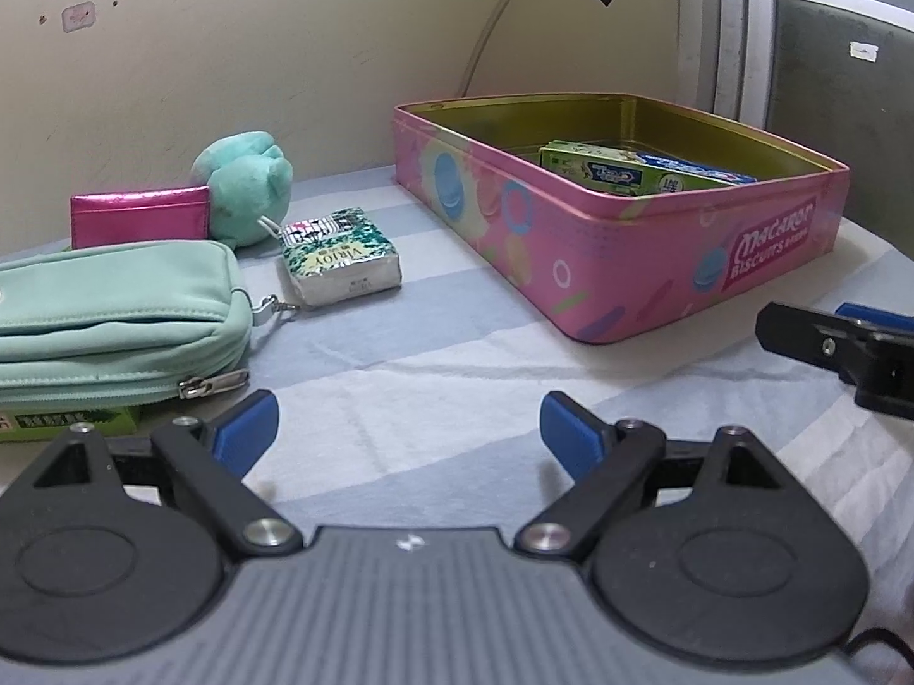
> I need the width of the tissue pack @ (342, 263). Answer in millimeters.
approx. 57 mm
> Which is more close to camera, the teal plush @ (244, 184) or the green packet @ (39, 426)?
the green packet
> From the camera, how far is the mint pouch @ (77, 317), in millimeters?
approx. 166 mm
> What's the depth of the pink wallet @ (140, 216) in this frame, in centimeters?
approx. 26.6 cm
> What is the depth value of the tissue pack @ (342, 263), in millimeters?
approx. 241 mm
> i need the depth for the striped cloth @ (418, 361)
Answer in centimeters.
approx. 20.6 cm
